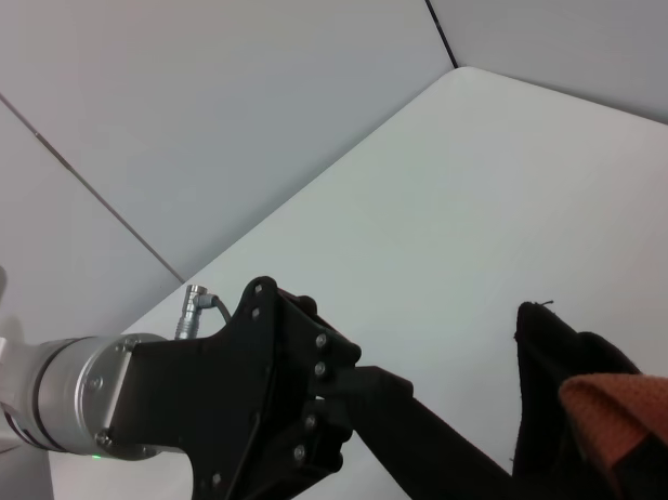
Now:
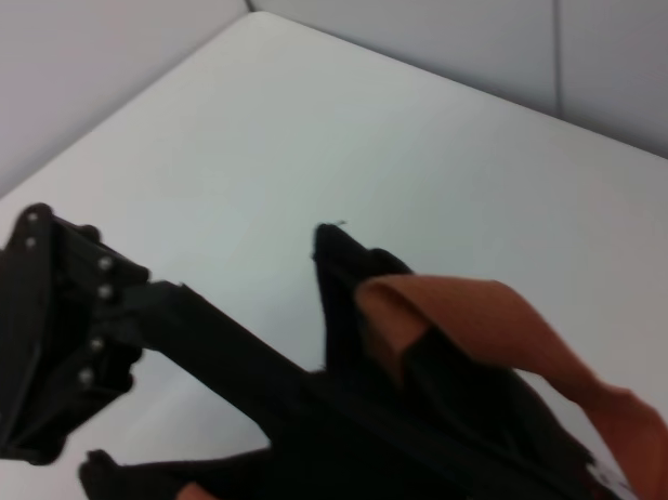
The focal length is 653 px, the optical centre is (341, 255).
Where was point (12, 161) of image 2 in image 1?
[232, 217]
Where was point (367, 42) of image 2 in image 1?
[578, 93]
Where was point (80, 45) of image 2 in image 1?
[295, 111]
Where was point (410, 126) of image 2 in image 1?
[628, 183]
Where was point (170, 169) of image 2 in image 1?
[370, 226]
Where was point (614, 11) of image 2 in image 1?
out of view
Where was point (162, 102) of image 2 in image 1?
[366, 160]
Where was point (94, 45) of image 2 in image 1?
[307, 110]
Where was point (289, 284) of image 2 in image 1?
[486, 352]
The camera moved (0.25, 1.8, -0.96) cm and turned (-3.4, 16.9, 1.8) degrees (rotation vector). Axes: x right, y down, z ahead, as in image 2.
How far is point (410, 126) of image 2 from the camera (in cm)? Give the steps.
Same point in image 1: (628, 183)
Lens distortion: small
With the camera's turn undone = (628, 183) rotated by (3.4, -16.9, -1.8) degrees = (418, 145)
Parallax in y = 145 - 126 = 19 px
Pixels from centre = 145 - 255 = -110 px
Depth = (focal length * move down - pixels from centre * move ahead) / parallax = (653 * 1.8 - (-110) * (-0.96)) / 19 = (1175.4 - 105.6) / 19 = 1069.8 / 19 = 56.3 cm
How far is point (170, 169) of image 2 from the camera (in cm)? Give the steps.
Same point in image 1: (370, 226)
Lens distortion: small
With the camera's turn undone = (370, 226) rotated by (3.4, -16.9, -1.8) degrees = (172, 187)
Parallax in y = 187 - 169 = 18 px
Pixels from centre = 187 - 255 = -68 px
Depth = (focal length * move down - pixels from centre * move ahead) / parallax = (653 * 1.8 - (-68) * (-0.96)) / 18 = (1175.4 - 65.28) / 18 = 1110.12 / 18 = 61.7 cm
